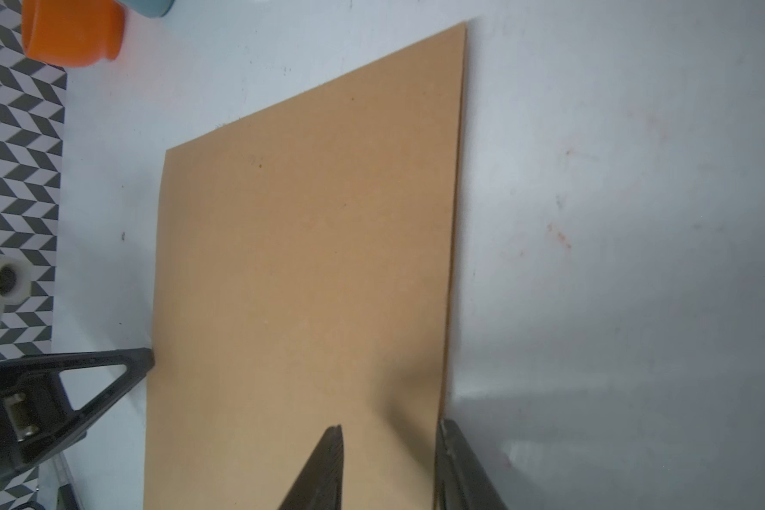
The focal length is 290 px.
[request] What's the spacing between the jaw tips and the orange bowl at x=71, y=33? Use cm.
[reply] 40.1
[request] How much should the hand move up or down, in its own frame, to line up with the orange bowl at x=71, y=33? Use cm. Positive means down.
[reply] -14.7
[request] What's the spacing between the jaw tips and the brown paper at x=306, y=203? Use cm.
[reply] 9.3
